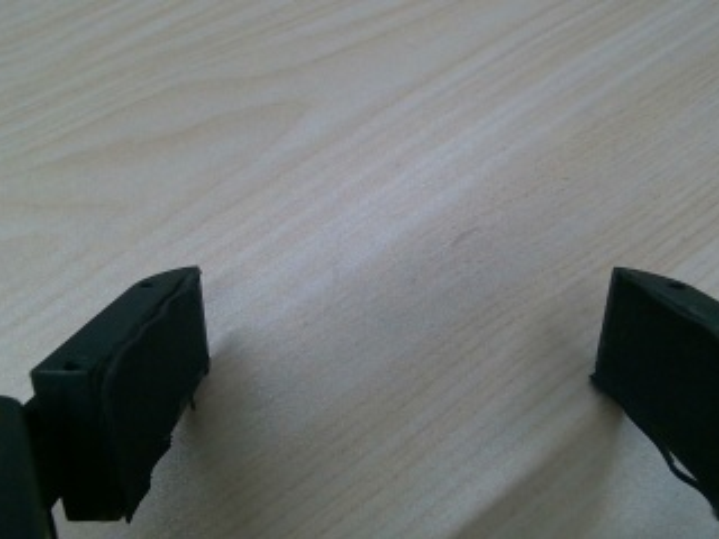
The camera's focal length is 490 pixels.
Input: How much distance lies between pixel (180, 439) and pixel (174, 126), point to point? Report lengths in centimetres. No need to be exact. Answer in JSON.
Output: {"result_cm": 8}
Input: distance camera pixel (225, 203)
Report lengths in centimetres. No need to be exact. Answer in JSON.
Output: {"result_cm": 12}
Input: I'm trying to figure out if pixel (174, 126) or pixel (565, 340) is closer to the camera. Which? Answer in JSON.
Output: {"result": "pixel (565, 340)"}
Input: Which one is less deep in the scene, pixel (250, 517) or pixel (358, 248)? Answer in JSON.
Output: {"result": "pixel (250, 517)"}
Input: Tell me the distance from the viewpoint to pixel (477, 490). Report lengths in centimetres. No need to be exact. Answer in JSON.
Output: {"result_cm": 9}
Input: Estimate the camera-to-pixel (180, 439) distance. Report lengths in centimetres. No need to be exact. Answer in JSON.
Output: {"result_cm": 10}
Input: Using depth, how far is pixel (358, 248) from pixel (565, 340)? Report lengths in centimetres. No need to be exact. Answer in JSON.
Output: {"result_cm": 5}
